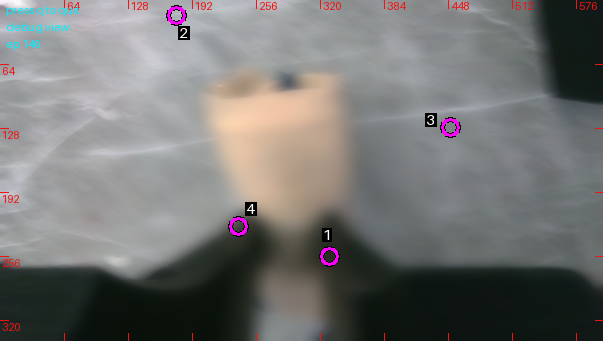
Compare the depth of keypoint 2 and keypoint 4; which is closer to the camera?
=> keypoint 4
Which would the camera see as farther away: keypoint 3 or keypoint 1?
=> keypoint 3
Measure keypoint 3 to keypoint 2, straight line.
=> approximately 18.2 cm
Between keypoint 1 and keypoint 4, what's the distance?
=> approximately 3.4 cm
